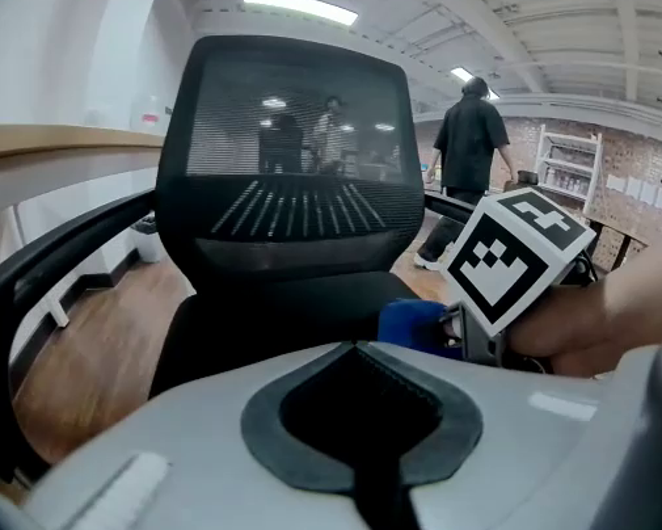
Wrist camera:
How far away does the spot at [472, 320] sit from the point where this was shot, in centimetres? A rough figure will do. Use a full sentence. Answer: Relative to the camera, the spot at [472, 320] sits at a depth of 12 centimetres.
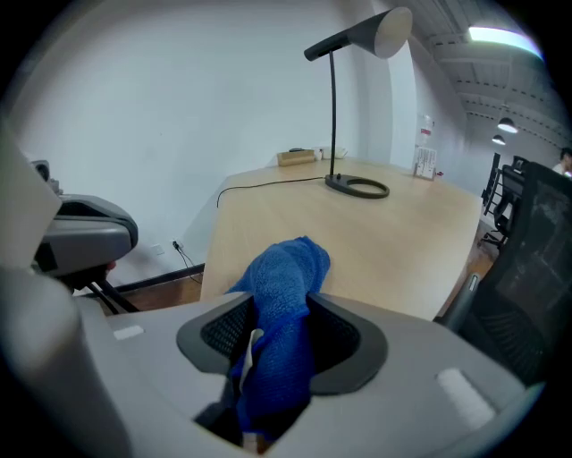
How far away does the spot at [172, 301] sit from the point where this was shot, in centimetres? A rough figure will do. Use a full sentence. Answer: Relative to the camera, the spot at [172, 301] sits at a depth of 89 centimetres.
